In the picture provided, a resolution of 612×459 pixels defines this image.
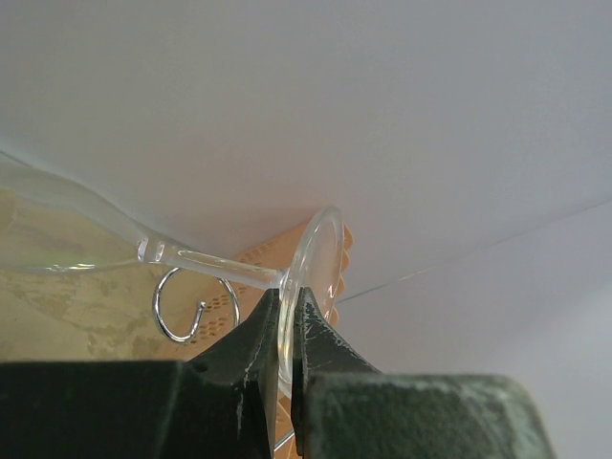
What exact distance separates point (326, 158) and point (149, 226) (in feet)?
1.137

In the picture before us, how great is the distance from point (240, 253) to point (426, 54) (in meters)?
0.520

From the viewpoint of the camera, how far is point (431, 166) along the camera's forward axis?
65.4cm

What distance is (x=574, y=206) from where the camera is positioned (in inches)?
32.44

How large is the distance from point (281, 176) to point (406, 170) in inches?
8.67

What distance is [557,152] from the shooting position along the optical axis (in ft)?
2.179

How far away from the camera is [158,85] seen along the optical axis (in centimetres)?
45.7

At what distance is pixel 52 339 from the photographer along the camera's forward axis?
1.453 feet

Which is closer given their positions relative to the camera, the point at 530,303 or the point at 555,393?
the point at 555,393

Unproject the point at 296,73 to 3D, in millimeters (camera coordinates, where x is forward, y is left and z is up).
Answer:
(472, 18, 203)

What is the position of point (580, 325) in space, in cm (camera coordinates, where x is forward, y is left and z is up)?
(77.2, -56.7, -19.5)

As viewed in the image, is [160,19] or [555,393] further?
[555,393]

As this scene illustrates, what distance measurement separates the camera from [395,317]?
3.223 ft

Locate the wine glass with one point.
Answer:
(317,250)

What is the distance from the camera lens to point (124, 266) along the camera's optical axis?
570 millimetres

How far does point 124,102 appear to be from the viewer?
18.51 inches

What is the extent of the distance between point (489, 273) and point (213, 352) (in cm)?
94.3

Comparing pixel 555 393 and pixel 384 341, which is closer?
pixel 555 393
